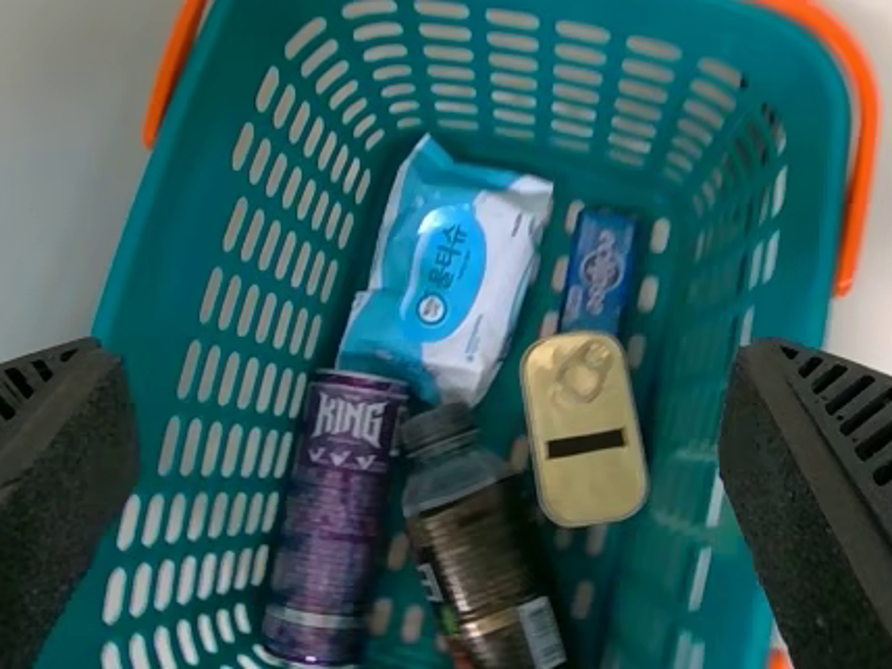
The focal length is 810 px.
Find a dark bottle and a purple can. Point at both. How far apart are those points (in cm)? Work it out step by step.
Dark bottle: pixel (497, 595), depth: about 39.6 cm
Purple can: pixel (331, 522), depth: about 42.1 cm
Gap across the image: about 9.1 cm
Depth gap = 42.1 - 39.6 = 2.5 cm
Total distance = sqrt(gap across the image^2 + depth gap^2) = sqrt(9.1^2 + 2.5^2) = 9.4 cm
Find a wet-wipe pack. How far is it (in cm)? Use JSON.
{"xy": [450, 273], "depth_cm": 45.6}
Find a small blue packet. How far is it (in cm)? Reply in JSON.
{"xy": [601, 273], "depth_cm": 47.1}
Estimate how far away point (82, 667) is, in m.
0.30
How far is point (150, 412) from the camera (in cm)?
32.8
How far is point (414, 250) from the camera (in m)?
0.45
